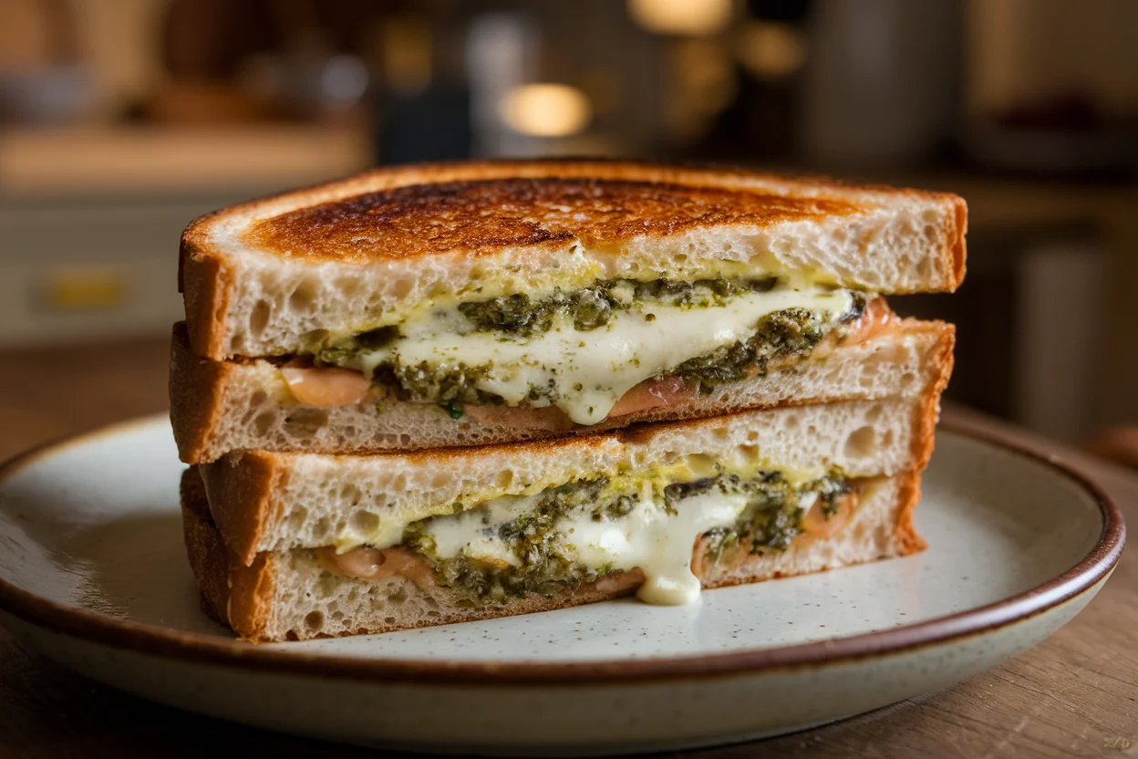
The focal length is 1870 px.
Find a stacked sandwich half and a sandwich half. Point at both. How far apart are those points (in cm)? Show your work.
Stacked sandwich half: pixel (552, 389), depth ≈ 29.6 cm
Sandwich half: pixel (541, 303), depth ≈ 29.6 cm
Gap in the image plane ≈ 1.4 cm
Depth gap = 29.6 - 29.6 = 0.0 cm
Straight-line distance = sqrt(gap in the image plane^2 + depth gap^2) = sqrt(1.4^2 + 0.0^2) = 1.4 cm
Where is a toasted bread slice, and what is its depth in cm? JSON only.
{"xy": [393, 422], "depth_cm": 29.3}
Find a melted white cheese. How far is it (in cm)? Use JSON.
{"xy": [596, 349], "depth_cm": 29.6}
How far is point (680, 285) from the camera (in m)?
0.305
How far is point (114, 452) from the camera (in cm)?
35.1
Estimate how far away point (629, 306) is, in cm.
30.1
